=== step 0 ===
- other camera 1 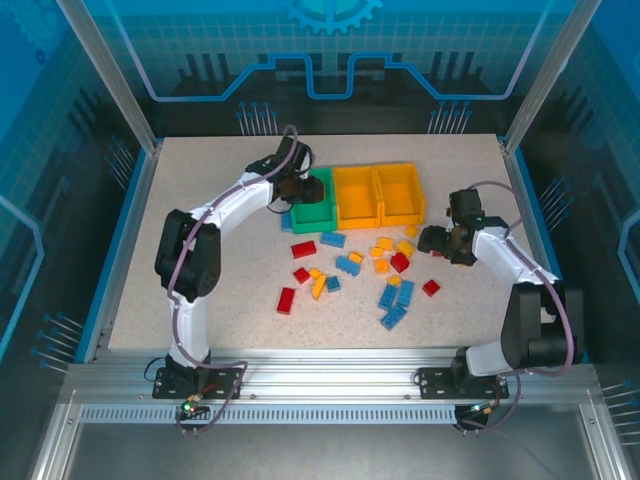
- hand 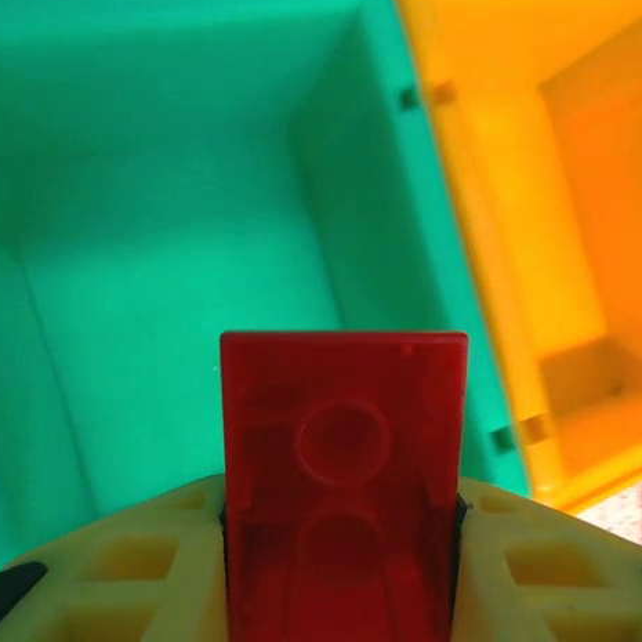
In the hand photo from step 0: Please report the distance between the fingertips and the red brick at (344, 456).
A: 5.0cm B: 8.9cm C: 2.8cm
C
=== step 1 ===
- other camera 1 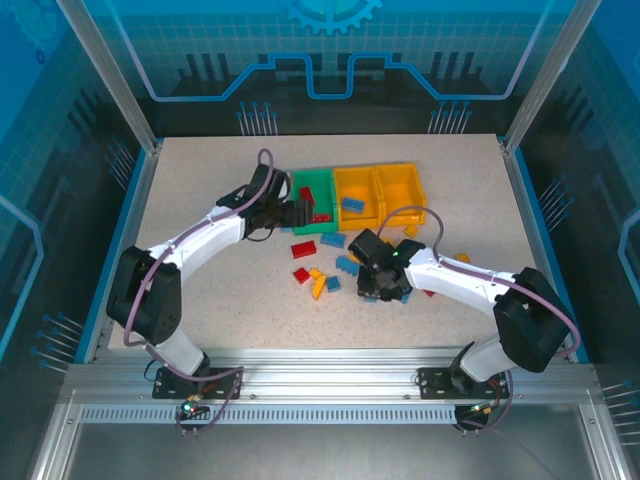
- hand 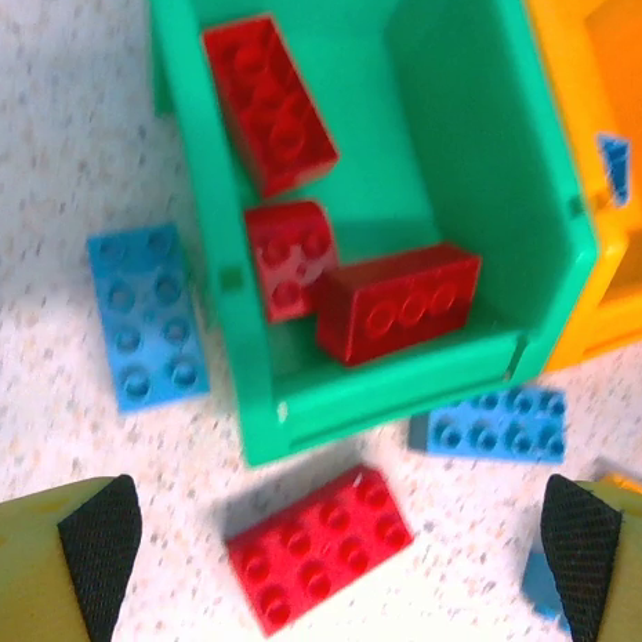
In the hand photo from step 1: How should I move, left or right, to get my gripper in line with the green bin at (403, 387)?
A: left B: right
B
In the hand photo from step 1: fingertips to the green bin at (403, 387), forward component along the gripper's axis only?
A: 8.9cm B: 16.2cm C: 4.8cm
A
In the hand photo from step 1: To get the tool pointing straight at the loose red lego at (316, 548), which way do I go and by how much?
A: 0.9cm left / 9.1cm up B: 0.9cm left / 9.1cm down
B
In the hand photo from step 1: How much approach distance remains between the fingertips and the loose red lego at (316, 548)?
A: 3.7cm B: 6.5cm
B
